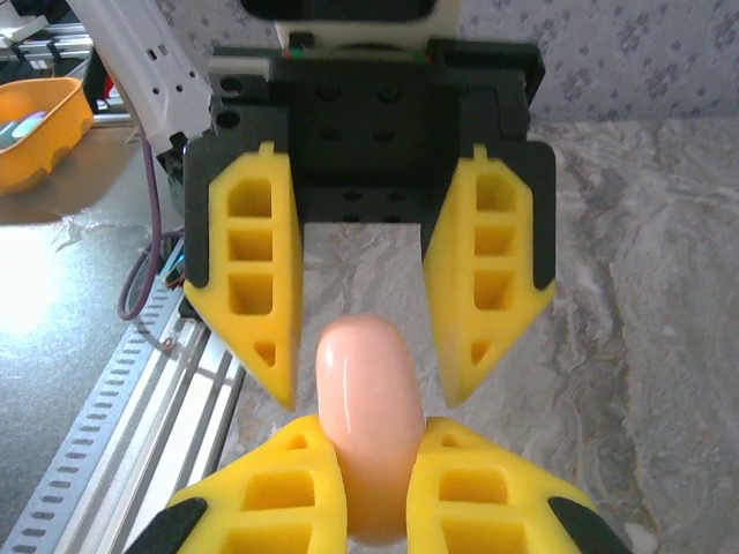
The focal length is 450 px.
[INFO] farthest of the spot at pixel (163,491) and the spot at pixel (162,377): the spot at pixel (162,377)
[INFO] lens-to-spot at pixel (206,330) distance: 433 millimetres
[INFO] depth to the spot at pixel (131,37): 327 millimetres
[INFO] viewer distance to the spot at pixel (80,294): 480 millimetres
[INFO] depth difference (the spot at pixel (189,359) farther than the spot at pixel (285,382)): 303 millimetres
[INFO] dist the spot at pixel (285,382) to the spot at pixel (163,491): 292 millimetres
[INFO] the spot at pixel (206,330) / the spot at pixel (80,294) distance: 164 millimetres
